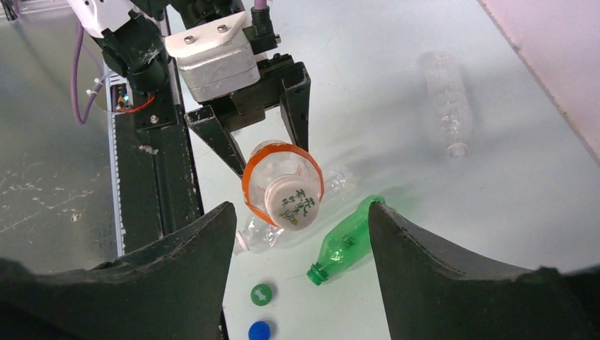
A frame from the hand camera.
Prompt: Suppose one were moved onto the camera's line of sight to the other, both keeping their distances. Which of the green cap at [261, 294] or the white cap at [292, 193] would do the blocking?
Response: the white cap

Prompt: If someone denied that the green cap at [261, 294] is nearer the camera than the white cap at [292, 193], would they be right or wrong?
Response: right

